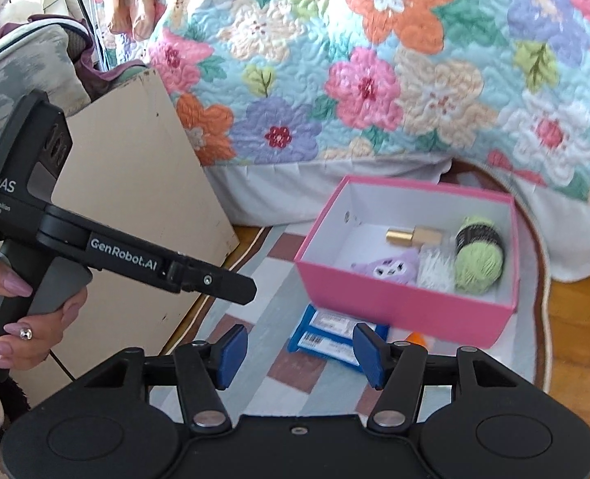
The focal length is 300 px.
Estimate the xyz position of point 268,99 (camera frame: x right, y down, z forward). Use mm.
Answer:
(-46, -239, 482)

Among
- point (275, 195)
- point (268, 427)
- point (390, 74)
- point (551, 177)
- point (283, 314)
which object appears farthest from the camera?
point (275, 195)

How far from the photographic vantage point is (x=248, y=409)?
0.36 meters

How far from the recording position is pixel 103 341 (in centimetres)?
38.5

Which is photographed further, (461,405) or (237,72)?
(237,72)

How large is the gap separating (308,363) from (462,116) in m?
0.40

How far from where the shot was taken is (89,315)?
0.37m

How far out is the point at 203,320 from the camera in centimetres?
49.2

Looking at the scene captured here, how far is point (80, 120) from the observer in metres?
0.30

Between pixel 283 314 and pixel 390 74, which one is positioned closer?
pixel 390 74

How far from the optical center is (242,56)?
0.45 m

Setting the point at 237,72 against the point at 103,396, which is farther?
the point at 237,72

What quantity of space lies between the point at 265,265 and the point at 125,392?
0.49 m

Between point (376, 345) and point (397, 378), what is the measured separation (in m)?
0.03

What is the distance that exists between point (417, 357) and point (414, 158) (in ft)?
1.51

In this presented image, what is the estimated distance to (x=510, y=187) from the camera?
368mm

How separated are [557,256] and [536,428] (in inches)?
18.62

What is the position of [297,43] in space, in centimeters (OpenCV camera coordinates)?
(0.3, -33.8, 44.6)

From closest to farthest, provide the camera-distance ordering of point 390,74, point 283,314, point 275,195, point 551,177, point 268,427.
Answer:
point 268,427 < point 551,177 < point 390,74 < point 283,314 < point 275,195

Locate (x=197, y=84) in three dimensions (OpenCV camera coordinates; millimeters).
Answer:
(-168, -272, 461)

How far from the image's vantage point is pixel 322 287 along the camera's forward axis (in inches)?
15.81

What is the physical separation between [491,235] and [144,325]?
0.55 meters

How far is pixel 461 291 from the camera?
0.41 metres
